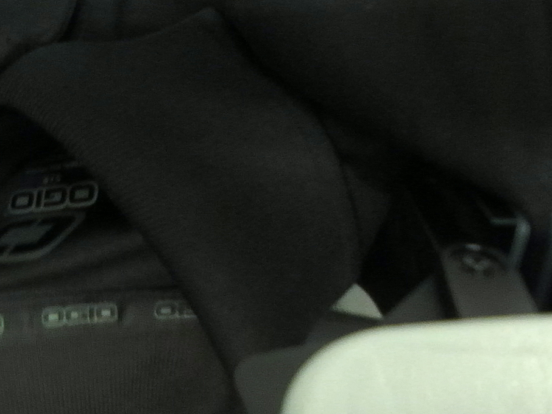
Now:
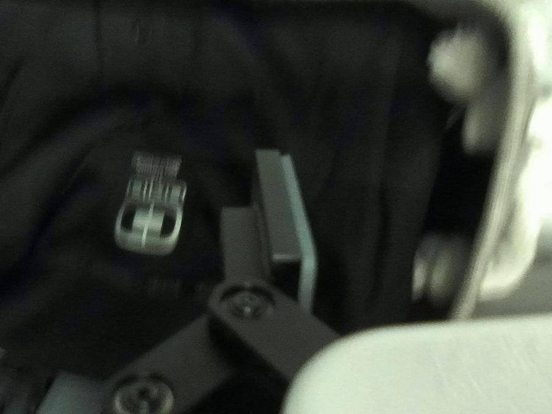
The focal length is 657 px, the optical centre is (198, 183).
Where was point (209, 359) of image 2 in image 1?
on the gripper
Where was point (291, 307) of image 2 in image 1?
on the gripper
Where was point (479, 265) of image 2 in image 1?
out of view
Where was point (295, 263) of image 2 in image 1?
on the gripper
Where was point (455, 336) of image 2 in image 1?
on the gripper
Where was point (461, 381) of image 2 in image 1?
on the gripper
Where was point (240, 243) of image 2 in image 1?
on the gripper
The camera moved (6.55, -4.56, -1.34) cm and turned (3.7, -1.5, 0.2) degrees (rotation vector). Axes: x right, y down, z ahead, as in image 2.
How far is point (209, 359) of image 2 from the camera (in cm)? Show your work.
In image 1: it moves with the camera, so can't triangulate
Depth by eye ~ 9.8 cm
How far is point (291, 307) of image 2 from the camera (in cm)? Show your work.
In image 1: it moves with the camera, so can't triangulate
Depth by eye ~ 10.0 cm
